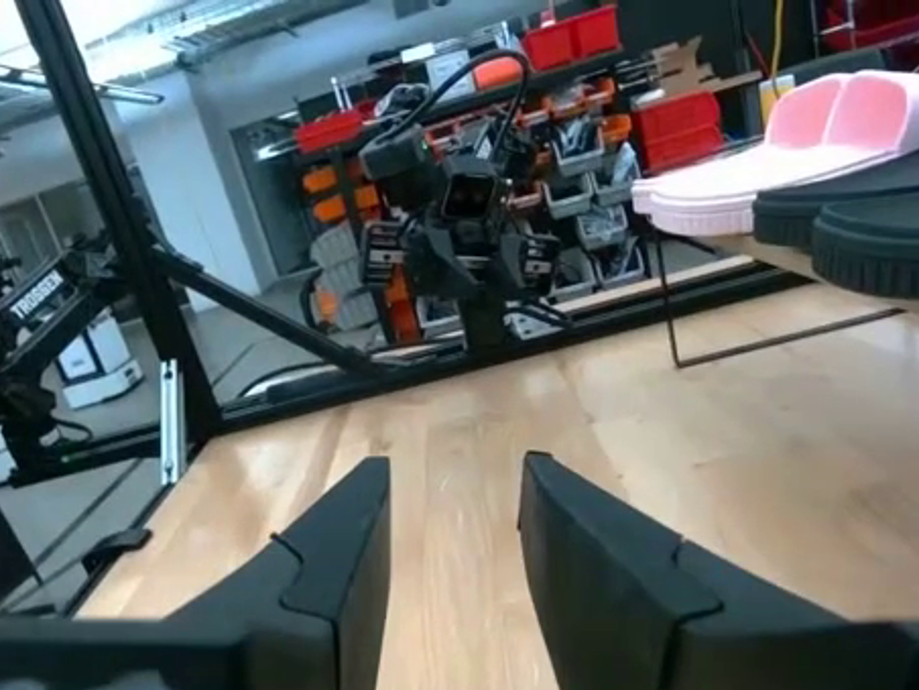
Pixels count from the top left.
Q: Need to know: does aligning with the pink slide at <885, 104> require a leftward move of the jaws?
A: Nope
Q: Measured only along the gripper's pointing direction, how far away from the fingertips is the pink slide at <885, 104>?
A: 31.3 centimeters.
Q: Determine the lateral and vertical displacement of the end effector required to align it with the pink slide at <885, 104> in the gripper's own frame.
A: Right 27.7 centimeters, up 6.7 centimeters.
